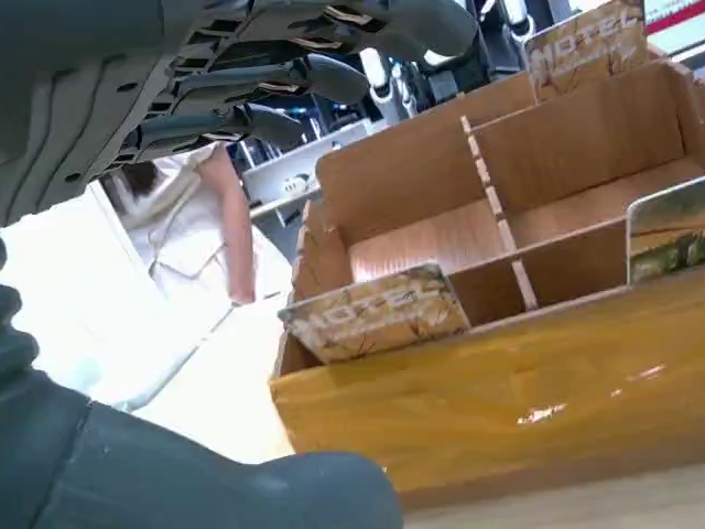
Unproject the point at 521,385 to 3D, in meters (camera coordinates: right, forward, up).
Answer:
(0.057, 0.158, -0.041)

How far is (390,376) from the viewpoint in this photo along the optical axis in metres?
0.166

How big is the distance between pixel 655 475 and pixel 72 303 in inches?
20.48

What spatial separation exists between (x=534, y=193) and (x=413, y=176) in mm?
71

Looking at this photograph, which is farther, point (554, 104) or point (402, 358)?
point (554, 104)

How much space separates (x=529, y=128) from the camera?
0.245 m

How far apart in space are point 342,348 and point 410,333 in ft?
0.082

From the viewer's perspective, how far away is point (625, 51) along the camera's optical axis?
22.3 cm

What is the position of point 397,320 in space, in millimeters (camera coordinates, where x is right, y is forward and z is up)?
(15, 157, -18)

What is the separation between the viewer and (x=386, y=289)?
0.144 meters

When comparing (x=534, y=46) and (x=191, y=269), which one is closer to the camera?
(x=534, y=46)

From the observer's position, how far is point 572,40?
0.721 ft

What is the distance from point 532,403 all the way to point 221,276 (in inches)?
31.64

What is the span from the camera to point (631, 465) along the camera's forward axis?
0.162 m

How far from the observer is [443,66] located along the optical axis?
5.549ft

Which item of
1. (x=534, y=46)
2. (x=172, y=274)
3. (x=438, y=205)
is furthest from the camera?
(x=172, y=274)

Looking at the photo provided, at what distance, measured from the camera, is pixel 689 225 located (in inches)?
5.02

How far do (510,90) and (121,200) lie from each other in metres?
0.779

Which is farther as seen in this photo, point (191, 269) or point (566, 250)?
point (191, 269)

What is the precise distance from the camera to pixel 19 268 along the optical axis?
45.2 cm

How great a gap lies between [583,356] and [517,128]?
13.9 centimetres

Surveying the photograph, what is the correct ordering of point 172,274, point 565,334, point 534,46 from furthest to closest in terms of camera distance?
point 172,274 → point 534,46 → point 565,334

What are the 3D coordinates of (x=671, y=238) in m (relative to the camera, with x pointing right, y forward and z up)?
(0.090, 0.131, 0.007)
